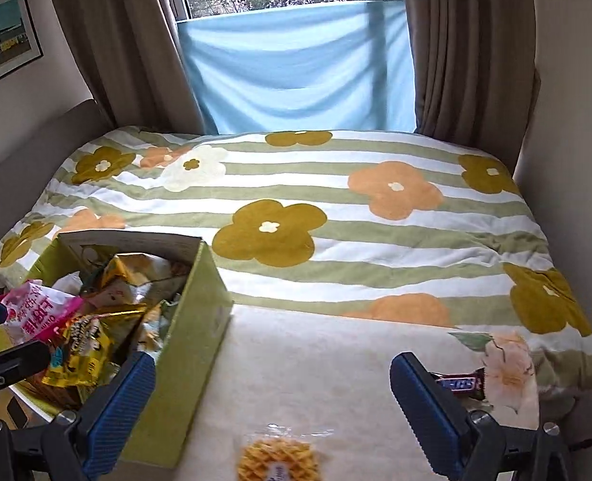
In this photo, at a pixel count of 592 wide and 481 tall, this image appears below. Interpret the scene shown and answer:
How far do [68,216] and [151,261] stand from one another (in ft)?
2.729

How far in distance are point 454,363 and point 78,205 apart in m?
1.184

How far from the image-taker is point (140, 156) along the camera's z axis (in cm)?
112.5

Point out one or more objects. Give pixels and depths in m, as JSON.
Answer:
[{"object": "wrapped waffle", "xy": [279, 478], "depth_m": 0.201}, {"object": "yellow bag", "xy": [81, 350], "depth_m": 0.194}, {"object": "pink strawberry bag", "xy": [30, 313], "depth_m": 0.218}, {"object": "green cardboard box", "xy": [194, 344], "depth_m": 0.266}, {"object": "small dark chocolate bar", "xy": [464, 383], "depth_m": 0.257}]

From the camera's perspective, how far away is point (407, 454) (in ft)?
0.738

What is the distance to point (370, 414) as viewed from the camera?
0.865 ft

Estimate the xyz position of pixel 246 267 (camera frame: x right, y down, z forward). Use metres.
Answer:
(-0.114, 0.061, 0.666)

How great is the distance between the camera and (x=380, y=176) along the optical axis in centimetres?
86.5

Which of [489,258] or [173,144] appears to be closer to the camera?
[489,258]

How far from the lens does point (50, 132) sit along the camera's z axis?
0.956m

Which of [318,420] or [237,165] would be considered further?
[237,165]

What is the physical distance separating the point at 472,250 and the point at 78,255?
0.840 metres

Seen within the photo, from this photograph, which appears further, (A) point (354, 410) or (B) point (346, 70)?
(B) point (346, 70)

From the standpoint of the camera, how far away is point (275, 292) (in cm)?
60.5

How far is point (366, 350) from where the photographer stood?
1.052ft

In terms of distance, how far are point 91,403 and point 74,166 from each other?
1384 millimetres

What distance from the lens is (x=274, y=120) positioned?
1.364m

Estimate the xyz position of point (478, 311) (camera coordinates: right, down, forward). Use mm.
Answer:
(351, 122, 467)
